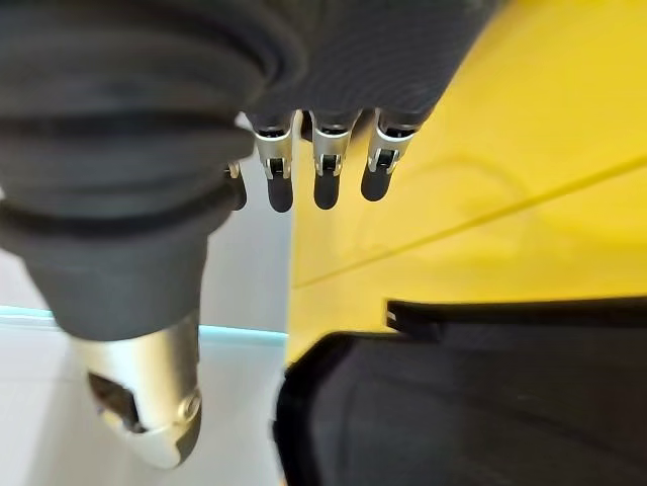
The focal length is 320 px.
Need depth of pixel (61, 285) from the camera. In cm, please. 7.4
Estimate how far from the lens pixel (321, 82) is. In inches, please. 2.8
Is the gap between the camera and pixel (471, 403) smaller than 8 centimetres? no
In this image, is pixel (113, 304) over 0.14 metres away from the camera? no
